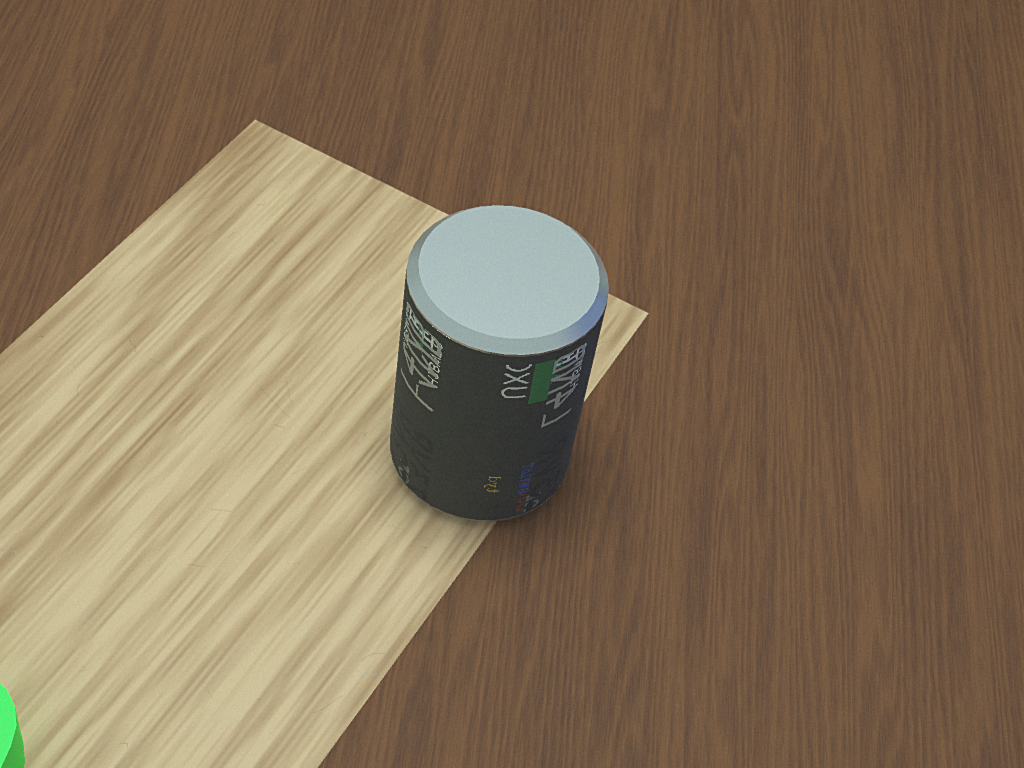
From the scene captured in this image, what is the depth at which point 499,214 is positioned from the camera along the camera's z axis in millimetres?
618

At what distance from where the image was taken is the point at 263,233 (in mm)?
750

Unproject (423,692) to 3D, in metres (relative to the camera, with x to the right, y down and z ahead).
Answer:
(-0.033, 0.114, 0.612)

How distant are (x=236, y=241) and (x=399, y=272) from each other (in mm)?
74

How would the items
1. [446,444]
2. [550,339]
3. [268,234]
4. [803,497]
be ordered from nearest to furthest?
[550,339] → [446,444] → [803,497] → [268,234]

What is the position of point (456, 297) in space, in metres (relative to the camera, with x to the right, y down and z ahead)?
(-0.020, -0.031, 0.589)

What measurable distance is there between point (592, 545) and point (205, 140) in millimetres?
280

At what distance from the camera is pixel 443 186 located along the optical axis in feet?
2.57

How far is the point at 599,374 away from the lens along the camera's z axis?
71.9cm

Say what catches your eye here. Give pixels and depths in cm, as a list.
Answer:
- can [494, 360]: 58.3 cm

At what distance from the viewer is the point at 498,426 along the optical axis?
2.006ft

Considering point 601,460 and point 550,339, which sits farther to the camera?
point 601,460

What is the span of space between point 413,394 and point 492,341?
56mm

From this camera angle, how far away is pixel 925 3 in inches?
36.22

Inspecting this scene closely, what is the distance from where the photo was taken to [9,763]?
0.55m

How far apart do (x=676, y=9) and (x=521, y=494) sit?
0.35 m

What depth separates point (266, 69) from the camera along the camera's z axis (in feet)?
2.69

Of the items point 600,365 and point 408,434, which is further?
point 600,365
